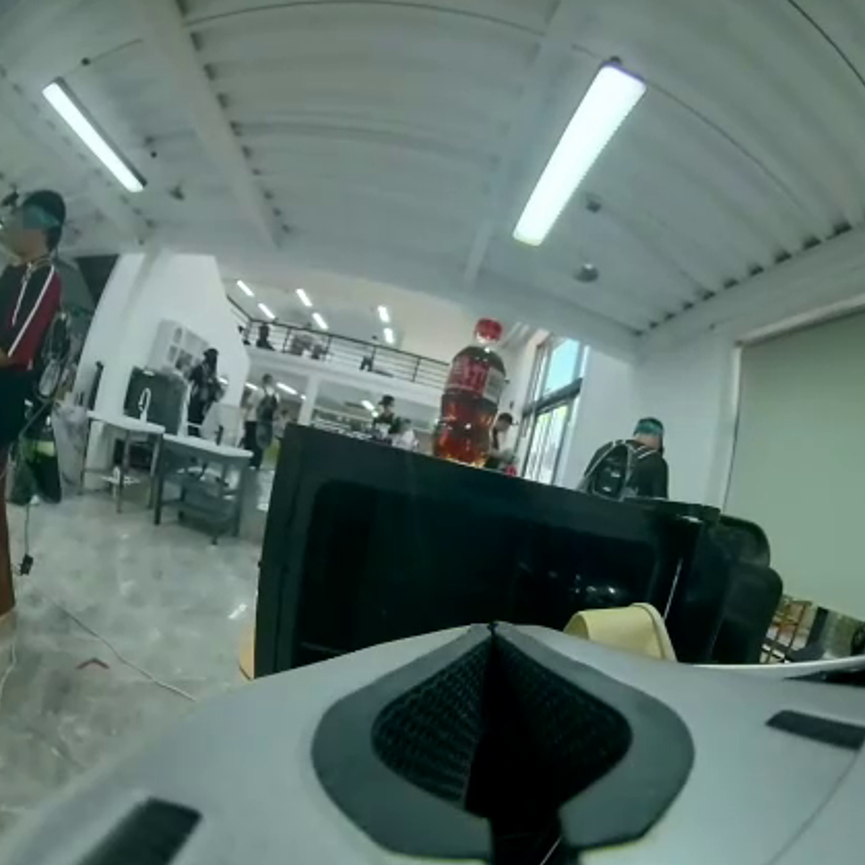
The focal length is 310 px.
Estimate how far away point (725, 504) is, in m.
2.017
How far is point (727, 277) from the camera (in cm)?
171.7
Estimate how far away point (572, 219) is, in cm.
170.5
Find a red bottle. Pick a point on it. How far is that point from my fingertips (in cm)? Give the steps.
Where the fingertips would meet: at (501, 614), depth ≈ 11.0 cm
Red bottle: at (477, 372), depth ≈ 29.7 cm
Ahead = object depth - fingertip depth = 29.7 - 11.0 = 18.7 cm
Right of the fingertips ≈ -1.0 cm
Down from the fingertips ≈ -15.0 cm
Straight-line distance = √(ahead² + right² + down²) = √(18.7² + (-1.0)² + (-15.0)²) = 24.0 cm
